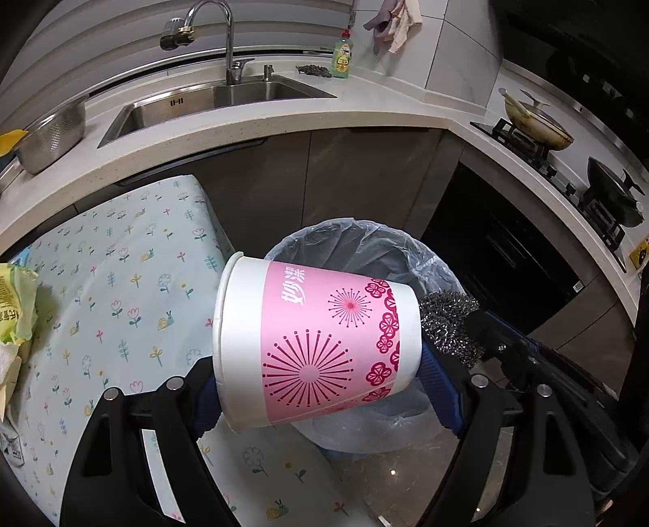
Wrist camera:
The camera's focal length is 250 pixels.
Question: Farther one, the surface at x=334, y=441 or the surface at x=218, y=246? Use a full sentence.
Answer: Checking the surface at x=334, y=441 against the surface at x=218, y=246, the farther from the camera turns out to be the surface at x=218, y=246.

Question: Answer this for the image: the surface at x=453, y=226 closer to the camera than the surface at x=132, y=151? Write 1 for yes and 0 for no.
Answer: 0

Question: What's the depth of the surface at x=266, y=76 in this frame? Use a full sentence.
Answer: From the lens, the surface at x=266, y=76 is about 26.8 in away.

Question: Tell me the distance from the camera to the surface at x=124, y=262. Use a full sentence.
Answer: The distance between the lens and the surface at x=124, y=262 is 9.2 in.

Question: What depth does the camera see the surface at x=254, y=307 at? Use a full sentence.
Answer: The distance from the camera to the surface at x=254, y=307 is 3.4 in.

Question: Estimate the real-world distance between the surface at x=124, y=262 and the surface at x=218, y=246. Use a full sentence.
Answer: The vector from the surface at x=124, y=262 to the surface at x=218, y=246 has a length of 5.0 in.

